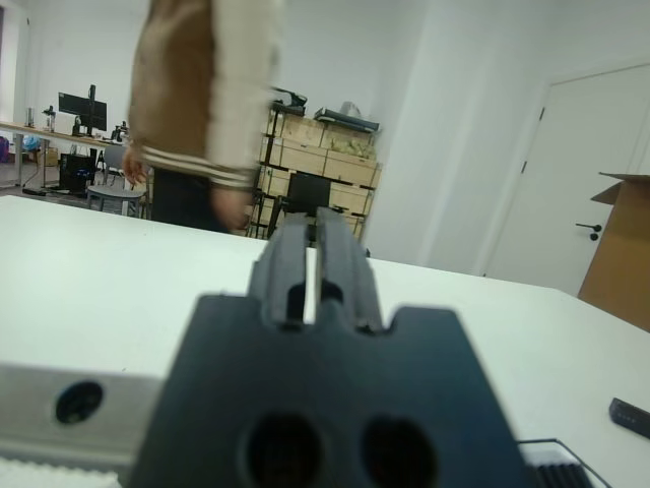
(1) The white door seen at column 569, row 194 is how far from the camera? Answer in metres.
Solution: around 2.12 m
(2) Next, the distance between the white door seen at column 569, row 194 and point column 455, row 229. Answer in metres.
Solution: around 0.86 m
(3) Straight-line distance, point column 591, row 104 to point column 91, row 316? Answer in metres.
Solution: around 3.03 m
